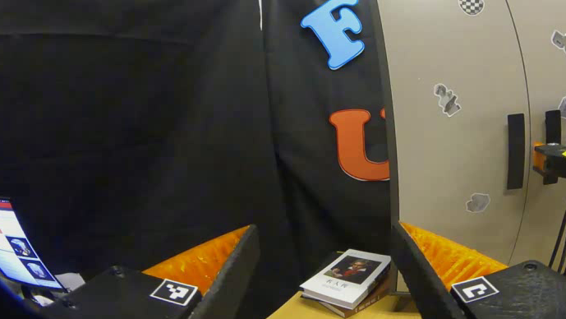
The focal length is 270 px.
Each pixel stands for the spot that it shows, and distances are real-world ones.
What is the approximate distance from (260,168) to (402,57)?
0.77 m

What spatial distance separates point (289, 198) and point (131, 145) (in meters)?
0.73

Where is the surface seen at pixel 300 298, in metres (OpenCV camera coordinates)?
(0.030, 0.511, 0.736)

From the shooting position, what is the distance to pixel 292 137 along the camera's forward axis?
1.12 m

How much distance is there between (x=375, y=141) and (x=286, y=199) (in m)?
0.50

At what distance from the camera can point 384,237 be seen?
42.21 inches

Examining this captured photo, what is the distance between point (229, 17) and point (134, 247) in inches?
39.74

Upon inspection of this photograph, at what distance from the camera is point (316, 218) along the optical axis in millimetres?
1198

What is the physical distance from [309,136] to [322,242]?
1.932ft

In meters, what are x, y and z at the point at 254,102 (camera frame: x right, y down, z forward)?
(-0.119, -0.254, 1.025)

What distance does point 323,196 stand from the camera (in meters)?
1.14

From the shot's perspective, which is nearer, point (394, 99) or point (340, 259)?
point (394, 99)

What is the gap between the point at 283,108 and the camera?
1098 millimetres

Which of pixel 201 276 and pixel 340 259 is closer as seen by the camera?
pixel 201 276

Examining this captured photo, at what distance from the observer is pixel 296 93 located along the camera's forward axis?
1.07 m

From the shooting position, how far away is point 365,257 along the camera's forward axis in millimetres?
818

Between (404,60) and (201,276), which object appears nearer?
(201,276)

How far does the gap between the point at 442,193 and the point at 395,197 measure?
94 millimetres

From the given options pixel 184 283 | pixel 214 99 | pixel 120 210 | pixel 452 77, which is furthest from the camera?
pixel 214 99

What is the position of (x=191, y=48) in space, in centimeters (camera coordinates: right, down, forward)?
(-33.5, -41.5, 80.5)

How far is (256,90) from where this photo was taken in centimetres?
102.9

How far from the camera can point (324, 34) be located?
3.206ft

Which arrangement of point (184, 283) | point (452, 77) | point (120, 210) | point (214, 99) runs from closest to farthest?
point (184, 283) < point (452, 77) < point (120, 210) < point (214, 99)
